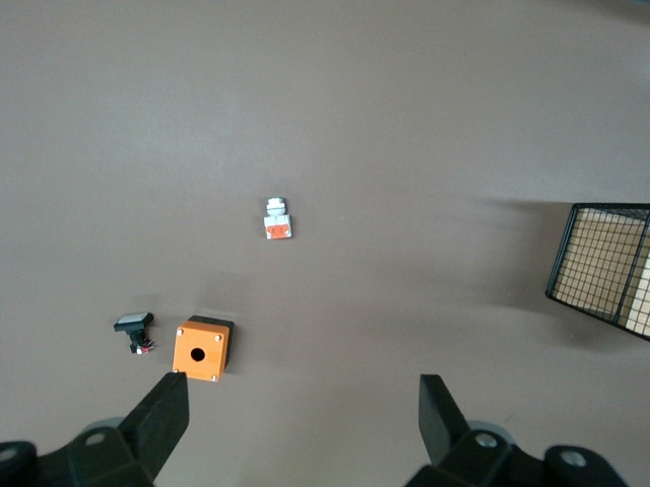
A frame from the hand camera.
(1) Length of the straight line joining pixel (176, 436) and the orange-red block at (276, 219)? (in centimeters)
Solution: 47.0 centimetres
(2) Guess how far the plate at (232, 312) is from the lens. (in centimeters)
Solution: This photo doesn't show any plate.
